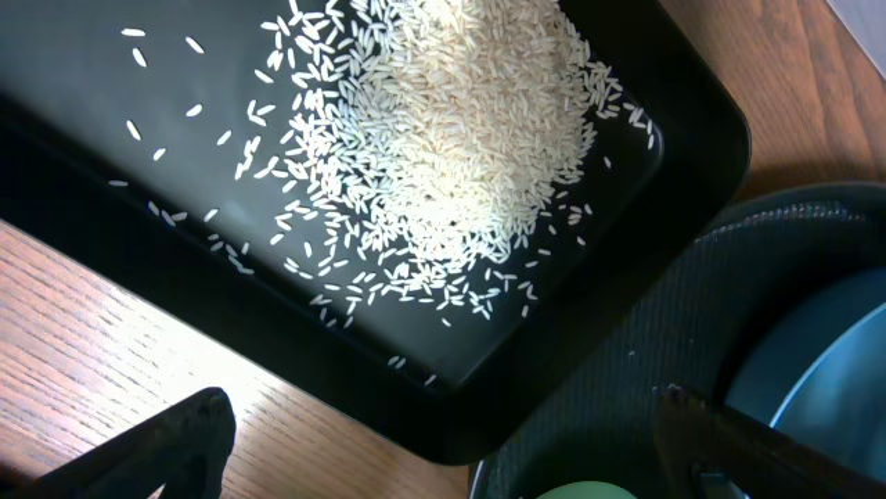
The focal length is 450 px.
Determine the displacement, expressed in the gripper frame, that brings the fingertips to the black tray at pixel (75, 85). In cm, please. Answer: 13.1 left; 5.5 up; 9.6 forward
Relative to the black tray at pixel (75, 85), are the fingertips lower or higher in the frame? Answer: lower
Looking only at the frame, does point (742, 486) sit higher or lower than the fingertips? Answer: lower
